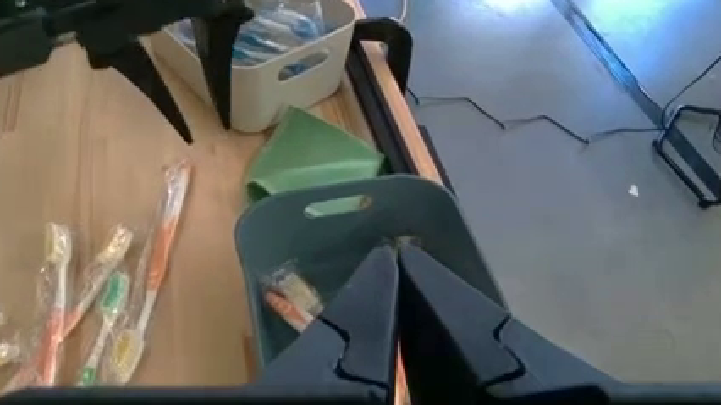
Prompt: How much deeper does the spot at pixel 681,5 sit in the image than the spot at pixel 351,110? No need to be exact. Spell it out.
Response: One hundred eighty-two centimetres

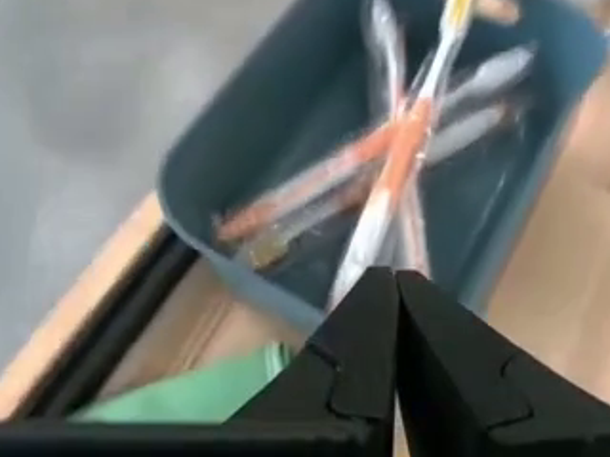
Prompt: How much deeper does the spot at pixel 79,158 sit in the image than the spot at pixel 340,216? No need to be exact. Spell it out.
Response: One hundred four centimetres

